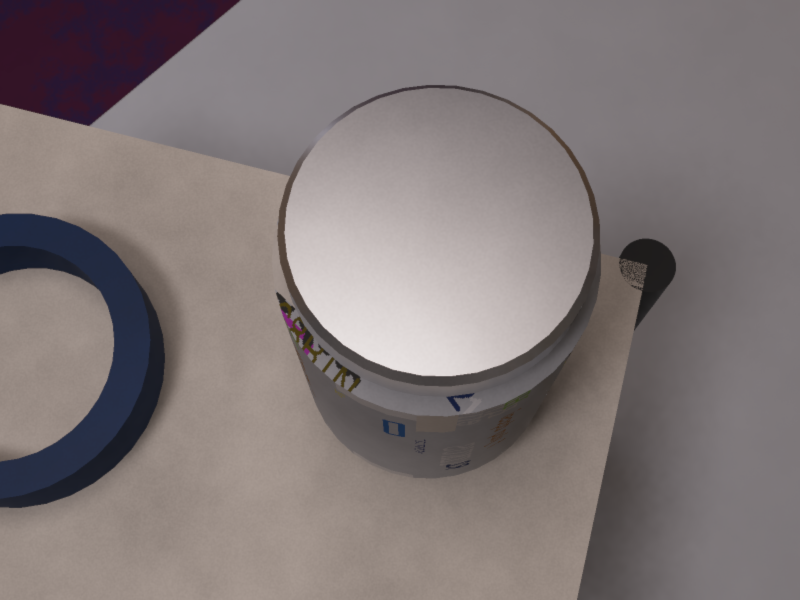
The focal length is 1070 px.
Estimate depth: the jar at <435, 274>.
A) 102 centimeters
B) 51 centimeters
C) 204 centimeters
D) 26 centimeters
D) 26 centimeters
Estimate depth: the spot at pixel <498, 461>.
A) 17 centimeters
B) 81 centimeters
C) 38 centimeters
C) 38 centimeters
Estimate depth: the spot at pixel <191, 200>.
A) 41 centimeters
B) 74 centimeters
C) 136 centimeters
A) 41 centimeters
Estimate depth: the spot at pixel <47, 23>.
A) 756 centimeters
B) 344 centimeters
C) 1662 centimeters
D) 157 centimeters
D) 157 centimeters
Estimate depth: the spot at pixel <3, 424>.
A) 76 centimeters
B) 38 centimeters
B) 38 centimeters
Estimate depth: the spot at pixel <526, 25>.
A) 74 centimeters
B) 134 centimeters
A) 74 centimeters
